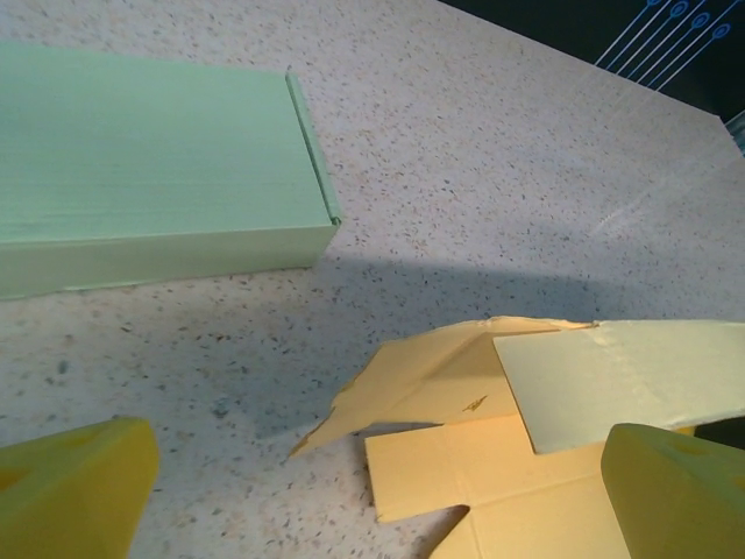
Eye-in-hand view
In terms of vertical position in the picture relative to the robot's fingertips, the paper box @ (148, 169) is further up.
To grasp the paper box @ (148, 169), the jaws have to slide left.
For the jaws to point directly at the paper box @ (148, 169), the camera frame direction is up.
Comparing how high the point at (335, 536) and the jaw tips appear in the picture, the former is lower.
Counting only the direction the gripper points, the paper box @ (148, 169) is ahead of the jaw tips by 122 millimetres.
